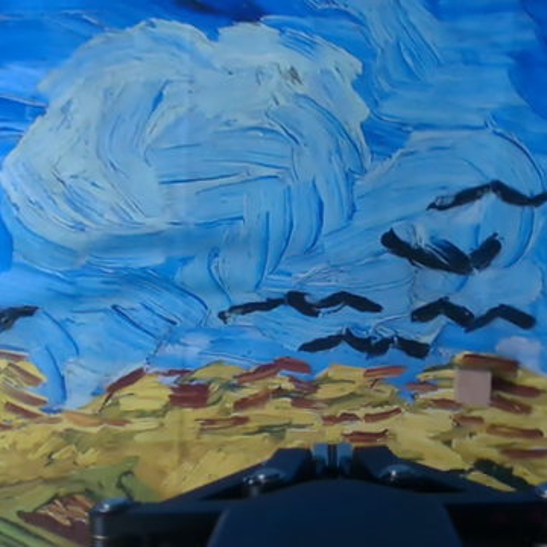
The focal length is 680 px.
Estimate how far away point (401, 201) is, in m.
0.414
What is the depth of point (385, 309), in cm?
41.8
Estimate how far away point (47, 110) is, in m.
0.422
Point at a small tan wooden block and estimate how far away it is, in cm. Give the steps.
Pixel: (473, 380)
Endpoints: (455, 385), (491, 388)
Size in the image = √((491 − 455)² + (388 − 385)²) = 36 px
Actual size ≈ 2.1 cm
Depth = focal length × actual size ÷ size in the image = 680 × 2.1 ÷ 36 = 39.7 cm
